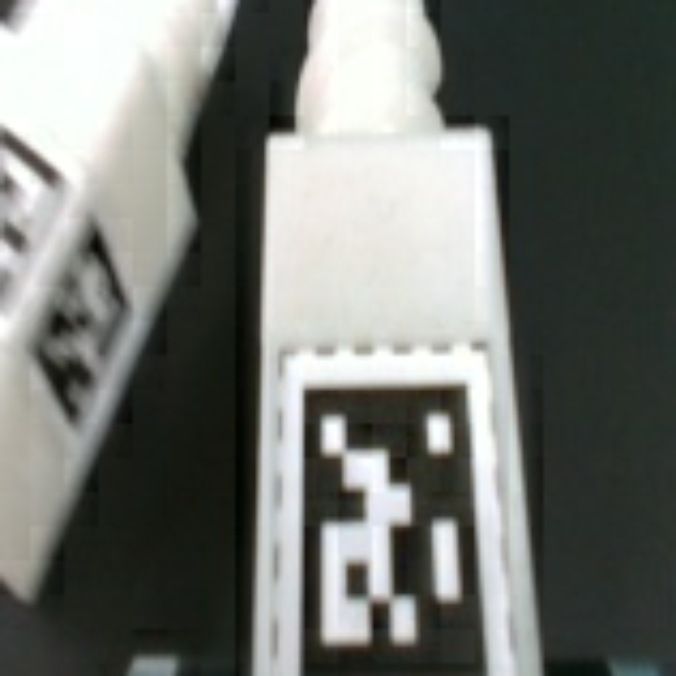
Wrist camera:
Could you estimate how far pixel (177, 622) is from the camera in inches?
about 5.2 inches
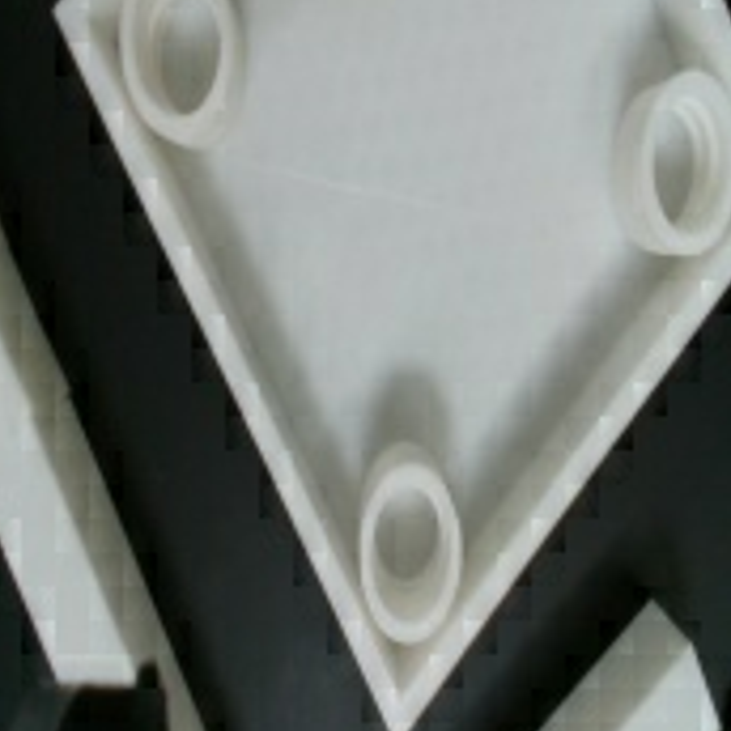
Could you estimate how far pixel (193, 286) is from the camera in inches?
about 7.9 inches
